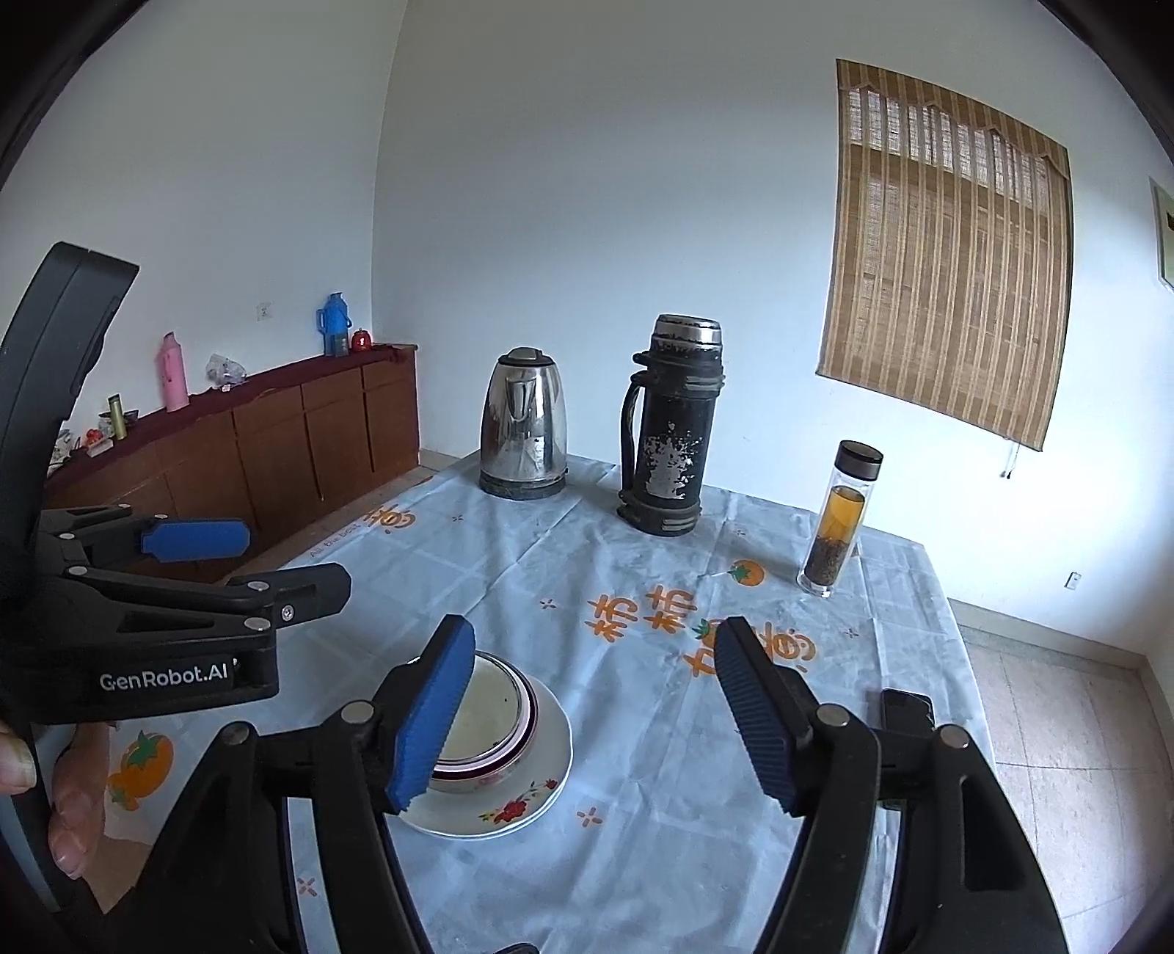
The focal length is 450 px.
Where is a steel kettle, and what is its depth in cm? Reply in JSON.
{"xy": [523, 422], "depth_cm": 73.6}
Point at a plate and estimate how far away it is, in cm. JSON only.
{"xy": [507, 806], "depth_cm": 27.8}
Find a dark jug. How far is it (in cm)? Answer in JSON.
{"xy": [662, 468], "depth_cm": 65.7}
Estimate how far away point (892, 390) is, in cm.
153.1
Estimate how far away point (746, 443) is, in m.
1.90
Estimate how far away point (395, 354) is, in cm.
231.1
